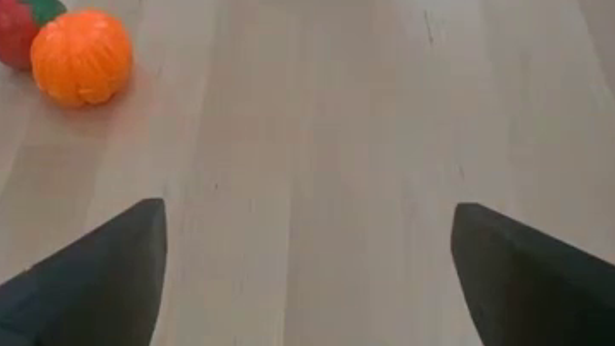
Please determine whether pixel [600, 244] is closer to the camera than pixel [180, 28]. Reply YES or NO.
YES

I'd like to know the distance between pixel [468, 88] and pixel [403, 304]. No need to be exact. Spell it out.
eleven centimetres

Is pixel [141, 103] in excess of 40 centimetres from the lens? Reply YES or NO.
NO

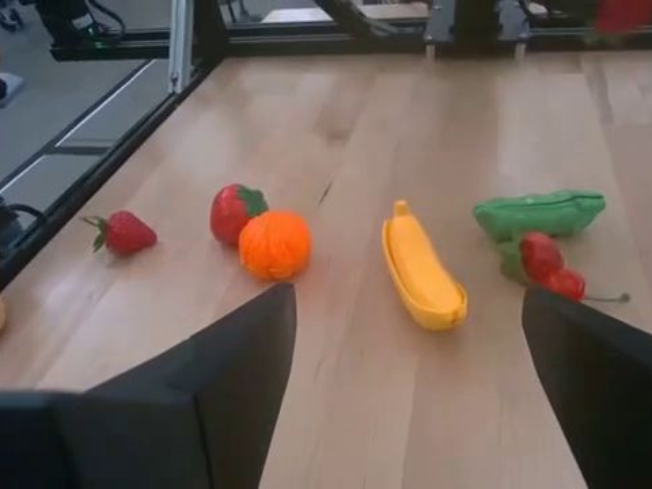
Please determine whether pixel [466, 395] is closer to the camera than pixel [184, 76]. Reply YES or NO.
YES

I'd like to know the distance between pixel [218, 292] and pixel [306, 102]. No need to be exact. Spell it out.
twenty-nine centimetres

Is pixel [326, 26] in excess of 100 centimetres from the lens? Reply YES or NO.
NO

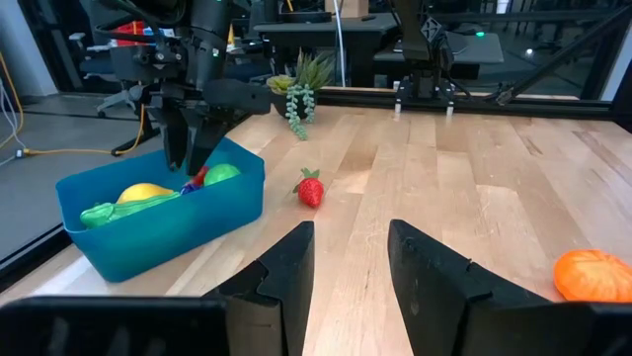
Please determine whether pixel [183, 336] is closer to the camera than pixel [242, 278]. Reply YES or NO.
YES

I'd like to know the distance between pixel [58, 165] and pixel [46, 59]. No need to be exact. Spell it out.
two hundred seventeen centimetres

Is pixel [352, 221] in excess of 56 centimetres from the lens? Reply YES or NO.
NO

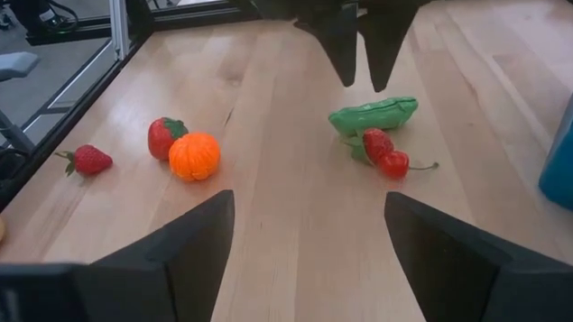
Please determine whether pixel [355, 227] is closer to the camera than pixel [476, 147]. Reply YES or NO.
YES

I'd like to know the distance between pixel [476, 147] and pixel [28, 181]. No need to be exact. Spell it out.
fifty-one centimetres

Is pixel [28, 181] in excess of 63 centimetres from the lens? Reply YES or NO.
NO

